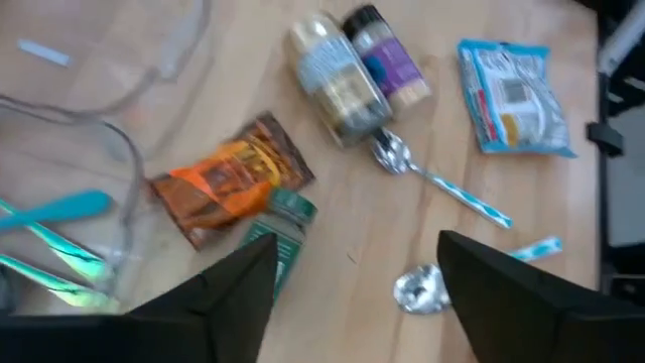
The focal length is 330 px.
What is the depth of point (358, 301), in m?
0.29
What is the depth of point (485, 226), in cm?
34.2
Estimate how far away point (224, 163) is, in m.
0.27
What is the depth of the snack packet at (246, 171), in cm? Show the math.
True size ≈ 12.0 cm
Endpoints: (171, 216), (292, 144)
Size in the image = √((292 − 171)² + (216 − 144)²) = 141 px
Depth = focal length × true size / size in the image = 330 × 12.0 / 141 = 28.1 cm
